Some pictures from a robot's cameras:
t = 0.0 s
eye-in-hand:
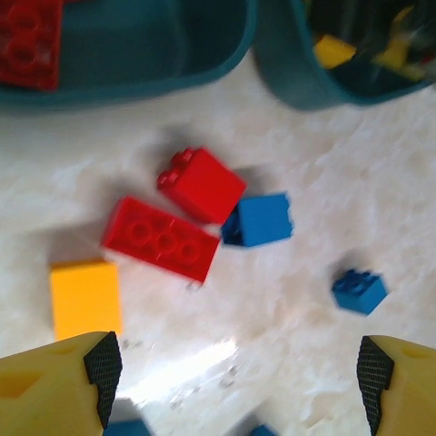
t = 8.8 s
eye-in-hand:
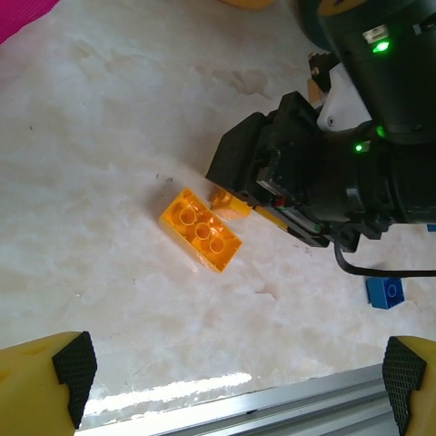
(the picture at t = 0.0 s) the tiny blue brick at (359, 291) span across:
0.040 metres
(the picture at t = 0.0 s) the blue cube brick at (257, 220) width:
0.044 metres
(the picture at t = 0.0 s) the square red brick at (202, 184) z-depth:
0.210 metres
